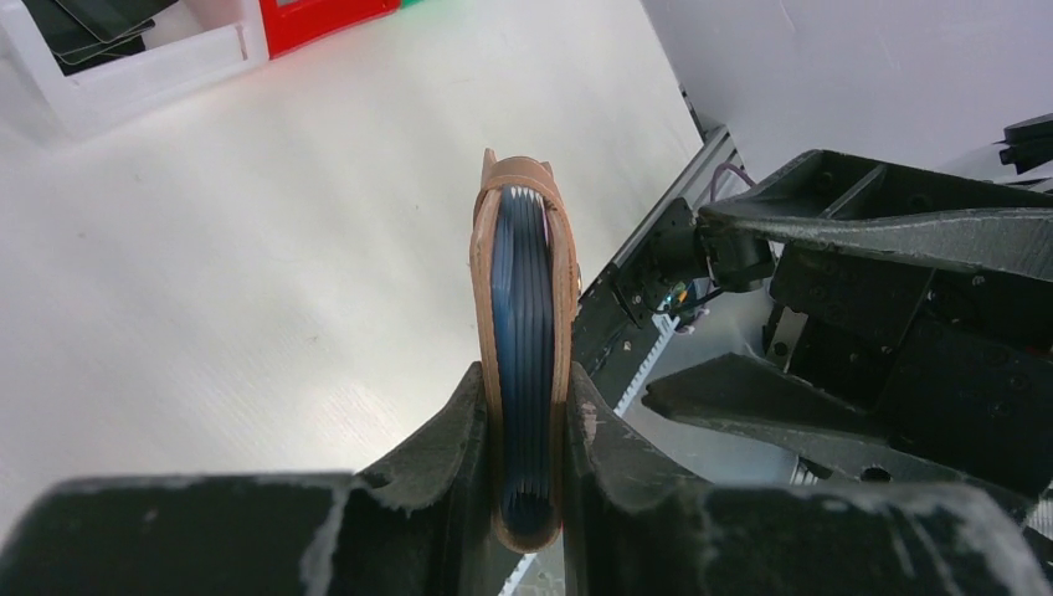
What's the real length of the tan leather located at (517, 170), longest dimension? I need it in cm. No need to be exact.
Roughly 9 centimeters.
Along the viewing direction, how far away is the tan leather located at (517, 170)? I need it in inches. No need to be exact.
Roughly 5 inches.
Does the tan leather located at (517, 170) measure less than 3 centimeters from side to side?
Yes.
